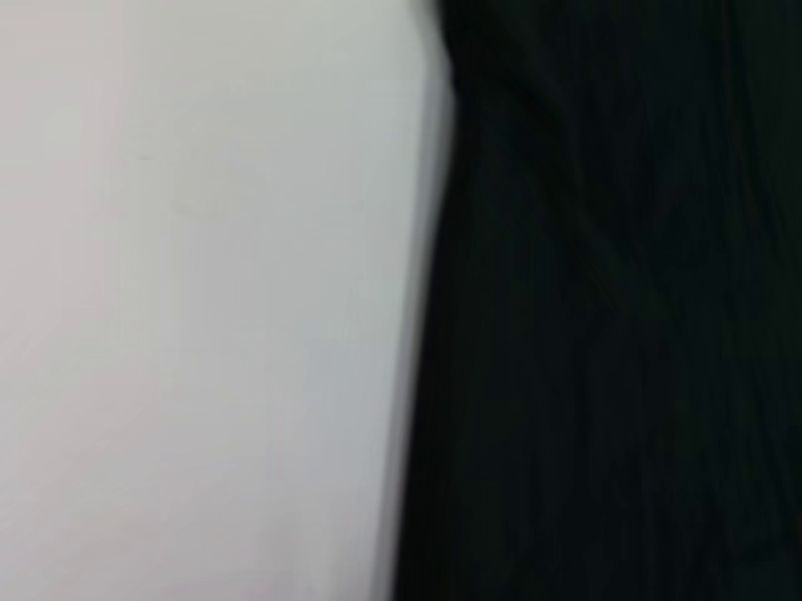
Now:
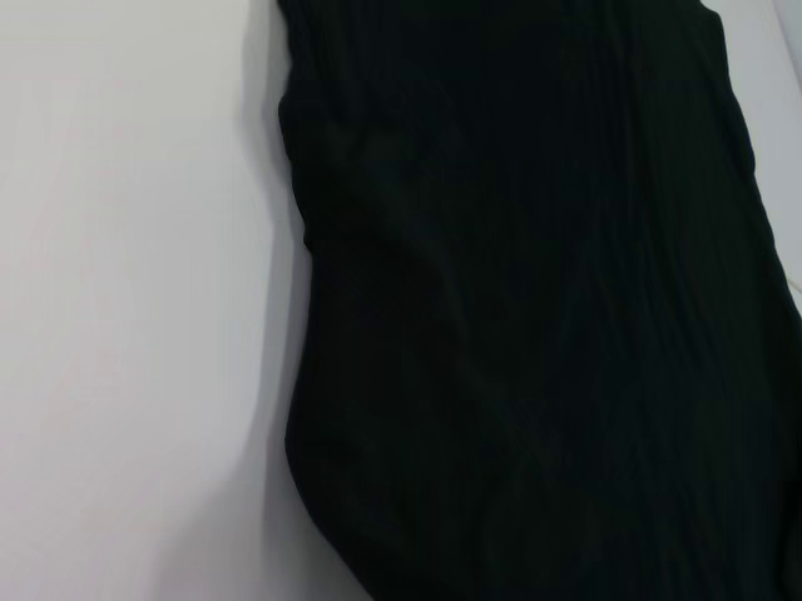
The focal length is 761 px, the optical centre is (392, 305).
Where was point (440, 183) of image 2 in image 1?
[570, 52]
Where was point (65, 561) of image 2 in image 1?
[285, 295]
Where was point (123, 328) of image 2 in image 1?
[322, 125]
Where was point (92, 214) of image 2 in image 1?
[300, 24]
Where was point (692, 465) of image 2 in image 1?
[771, 353]
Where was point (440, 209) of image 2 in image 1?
[569, 75]
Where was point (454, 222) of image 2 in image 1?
[580, 89]
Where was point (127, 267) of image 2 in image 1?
[325, 74]
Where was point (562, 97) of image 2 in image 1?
out of view
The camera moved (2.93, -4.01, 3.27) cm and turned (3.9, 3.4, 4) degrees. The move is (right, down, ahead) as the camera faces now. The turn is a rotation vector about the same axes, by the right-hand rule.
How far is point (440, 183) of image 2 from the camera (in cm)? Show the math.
In image 1: (570, 52)
Lens distortion: small
Corrected for the turn = (570, 52) rotated by (-3.9, -3.4, -4) degrees = (504, 101)
Disparity in y = 101 - 183 = -82 px
Pixels from centre = 101 - 305 = -204 px
Depth = (focal length * move down - pixels from centre * move ahead) / disparity = (761 * (-4.01) - (-204) * 3.27) / (-82) = (-3051.61 - (-667.08)) / (-82) = -2384.53 / (-82) = 29.1 cm
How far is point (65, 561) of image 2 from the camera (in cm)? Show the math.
In image 1: (285, 295)
Lens distortion: small
Corrected for the turn = (285, 295) rotated by (-3.9, -3.4, -4) degrees = (240, 356)
Disparity in y = 356 - 561 = -205 px
Pixels from centre = 356 - 305 = 51 px
Depth = (focal length * move down - pixels from centre * move ahead) / disparity = (761 * (-4.01) - 51 * 3.27) / (-205) = (-3051.61 - 166.77) / (-205) = -3218.38 / (-205) = 15.7 cm
